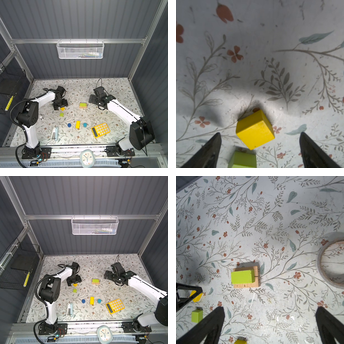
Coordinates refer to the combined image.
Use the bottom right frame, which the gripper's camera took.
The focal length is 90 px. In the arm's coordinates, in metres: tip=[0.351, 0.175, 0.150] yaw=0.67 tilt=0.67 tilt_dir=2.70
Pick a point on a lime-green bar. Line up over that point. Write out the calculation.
Lime-green bar: at (242, 276)
Going straight down, the gripper lands at: (288, 287)
Offset right in the image ≈ -0.107 m
Offset up in the image ≈ 0.026 m
Image right, in the arm's axes = (cos(yaw), sin(yaw)) = (cos(0.67), sin(0.67)) = (0.784, 0.621)
Image up, in the arm's axes = (-sin(yaw), cos(yaw)) = (-0.621, 0.784)
Move = offset right × image right + offset up × image up = -0.107 × (0.784, 0.621) + 0.026 × (-0.621, 0.784) = (-0.100, -0.046) m
New position = tip + move = (0.351, 0.175) + (-0.100, -0.046) = (0.251, 0.129) m
Distance to move = √((-0.100)² + (-0.046)²) = 0.110 m
Lined up before the move (within 0.02 m)? 0.110 ≥ 0.02, so no
